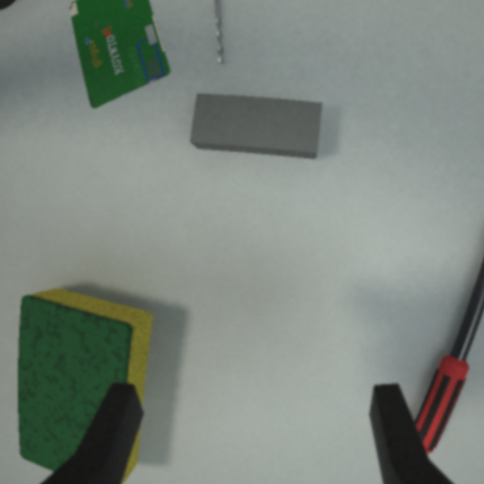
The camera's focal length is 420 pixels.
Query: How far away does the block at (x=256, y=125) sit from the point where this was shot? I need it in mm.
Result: approx. 207 millimeters
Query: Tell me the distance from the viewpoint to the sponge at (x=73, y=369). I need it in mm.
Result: approx. 194 millimeters
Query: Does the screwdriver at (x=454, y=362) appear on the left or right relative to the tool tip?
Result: right
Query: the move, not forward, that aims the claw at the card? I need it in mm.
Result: 95 millimeters left; 102 millimeters up
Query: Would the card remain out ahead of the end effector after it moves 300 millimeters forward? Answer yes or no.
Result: no
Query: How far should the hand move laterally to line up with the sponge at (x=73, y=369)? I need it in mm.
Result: 103 millimeters left
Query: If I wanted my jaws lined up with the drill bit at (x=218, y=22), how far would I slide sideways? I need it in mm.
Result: 30 millimeters left
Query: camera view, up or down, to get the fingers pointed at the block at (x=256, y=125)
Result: up
